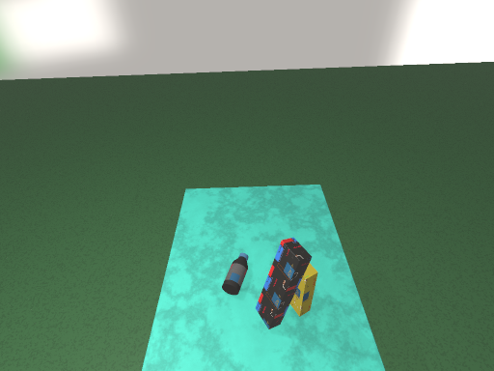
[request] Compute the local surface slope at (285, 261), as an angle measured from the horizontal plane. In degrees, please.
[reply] 72
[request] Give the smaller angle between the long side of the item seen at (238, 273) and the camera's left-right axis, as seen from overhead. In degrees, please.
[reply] 72
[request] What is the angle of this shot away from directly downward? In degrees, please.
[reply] 51
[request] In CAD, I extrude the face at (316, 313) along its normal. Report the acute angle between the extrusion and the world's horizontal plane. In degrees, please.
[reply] 90
